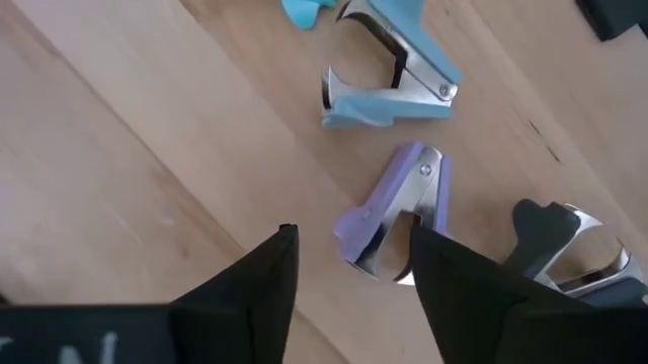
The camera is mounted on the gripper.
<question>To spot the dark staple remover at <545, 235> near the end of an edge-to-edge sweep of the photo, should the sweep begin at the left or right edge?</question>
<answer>left</answer>
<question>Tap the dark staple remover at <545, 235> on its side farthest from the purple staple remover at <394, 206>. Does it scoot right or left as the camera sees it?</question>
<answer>left</answer>
